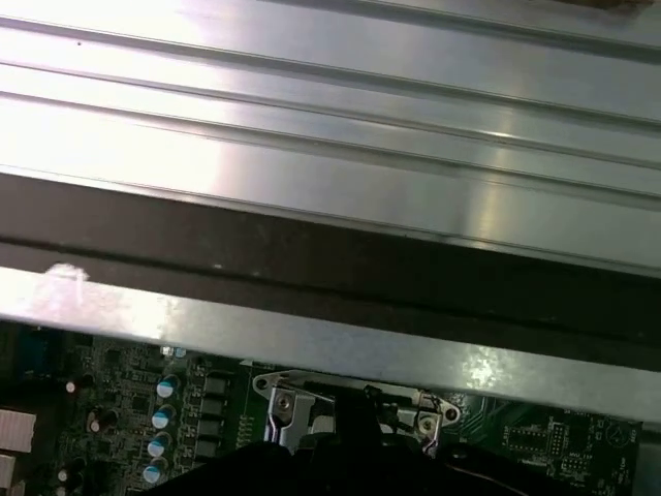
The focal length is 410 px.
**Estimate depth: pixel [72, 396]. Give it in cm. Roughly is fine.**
about 20 cm

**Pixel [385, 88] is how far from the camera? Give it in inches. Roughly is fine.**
about 9 in

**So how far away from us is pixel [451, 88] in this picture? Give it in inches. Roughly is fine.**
about 9 in

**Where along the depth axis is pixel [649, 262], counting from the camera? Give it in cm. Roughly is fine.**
about 22 cm

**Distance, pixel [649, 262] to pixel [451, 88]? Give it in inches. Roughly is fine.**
about 6 in

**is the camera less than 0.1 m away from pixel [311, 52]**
no

